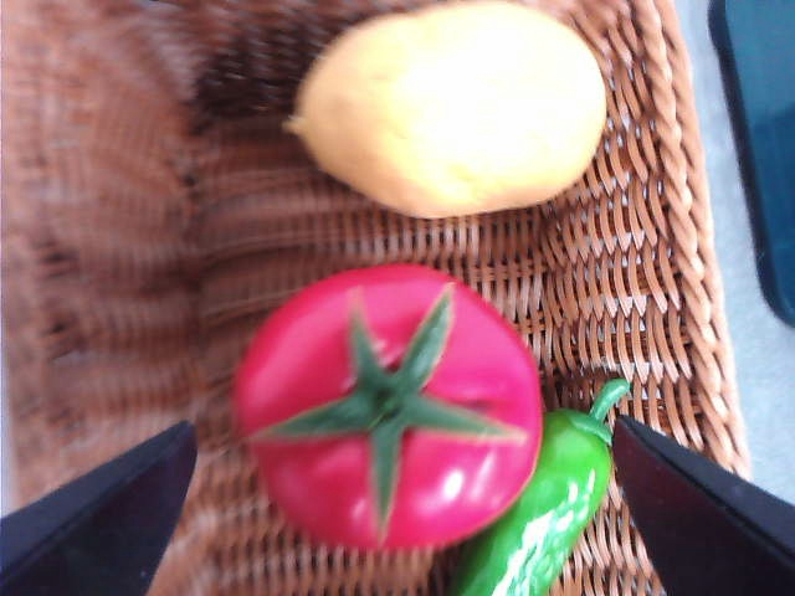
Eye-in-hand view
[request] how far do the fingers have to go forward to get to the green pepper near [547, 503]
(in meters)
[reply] 0.038 meters
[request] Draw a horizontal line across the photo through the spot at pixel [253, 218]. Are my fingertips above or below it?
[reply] below
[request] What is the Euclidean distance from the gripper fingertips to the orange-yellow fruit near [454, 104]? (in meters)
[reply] 0.087 meters
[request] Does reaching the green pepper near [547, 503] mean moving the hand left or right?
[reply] right
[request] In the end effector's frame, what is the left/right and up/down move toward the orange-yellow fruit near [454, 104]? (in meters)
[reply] 0.012 meters right, 0.067 meters up
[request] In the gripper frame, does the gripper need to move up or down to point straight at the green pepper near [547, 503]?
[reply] down
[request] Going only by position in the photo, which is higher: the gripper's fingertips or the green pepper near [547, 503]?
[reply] the gripper's fingertips
